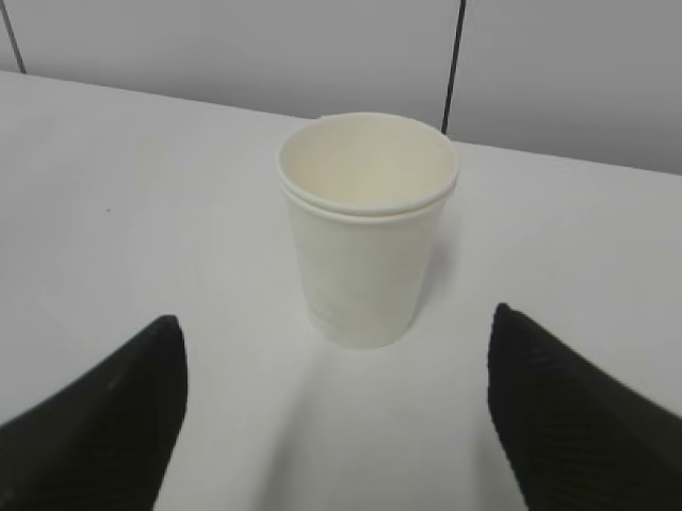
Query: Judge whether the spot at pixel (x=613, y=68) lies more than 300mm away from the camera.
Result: Yep
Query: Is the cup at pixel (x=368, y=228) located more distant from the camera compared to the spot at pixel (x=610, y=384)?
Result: Yep
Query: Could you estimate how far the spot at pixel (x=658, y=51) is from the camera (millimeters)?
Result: 383mm
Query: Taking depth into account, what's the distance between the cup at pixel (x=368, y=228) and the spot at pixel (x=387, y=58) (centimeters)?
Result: 27.2cm
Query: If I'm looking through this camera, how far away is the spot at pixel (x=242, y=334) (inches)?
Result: 9.7in
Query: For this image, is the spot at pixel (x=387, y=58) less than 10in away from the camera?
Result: Nope
